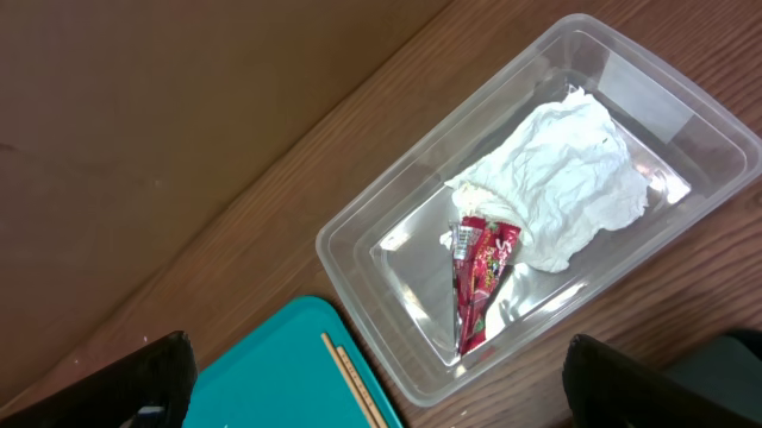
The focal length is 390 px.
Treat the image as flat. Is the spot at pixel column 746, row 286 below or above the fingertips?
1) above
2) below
1
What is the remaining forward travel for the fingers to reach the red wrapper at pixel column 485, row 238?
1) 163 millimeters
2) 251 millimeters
2
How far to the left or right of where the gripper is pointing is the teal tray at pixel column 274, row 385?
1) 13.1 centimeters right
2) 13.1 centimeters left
2
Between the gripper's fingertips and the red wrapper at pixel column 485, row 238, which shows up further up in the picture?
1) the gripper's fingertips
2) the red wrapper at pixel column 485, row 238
2
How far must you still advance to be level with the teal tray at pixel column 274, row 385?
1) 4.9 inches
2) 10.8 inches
2
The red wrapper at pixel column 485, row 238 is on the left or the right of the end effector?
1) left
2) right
2
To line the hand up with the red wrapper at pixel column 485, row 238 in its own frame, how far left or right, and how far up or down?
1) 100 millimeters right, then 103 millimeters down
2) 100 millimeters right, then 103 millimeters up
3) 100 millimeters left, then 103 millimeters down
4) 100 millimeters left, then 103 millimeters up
1
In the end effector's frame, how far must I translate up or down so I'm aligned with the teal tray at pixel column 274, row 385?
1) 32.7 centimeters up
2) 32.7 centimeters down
2
